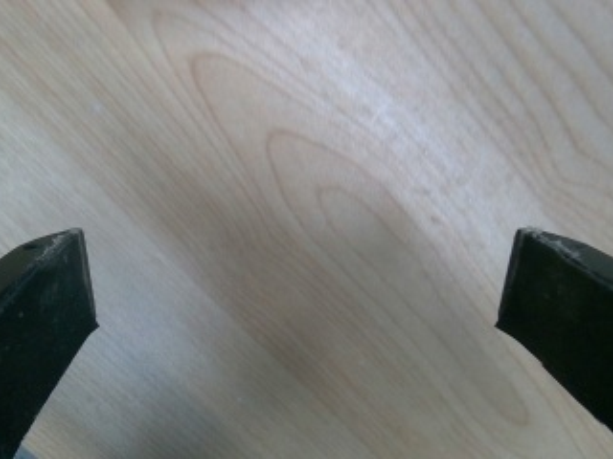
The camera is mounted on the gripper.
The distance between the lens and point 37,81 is 4.3 inches.
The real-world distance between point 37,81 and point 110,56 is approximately 0.9 inches.
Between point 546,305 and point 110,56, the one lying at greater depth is point 110,56.
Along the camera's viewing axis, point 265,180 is 4.7 inches out.
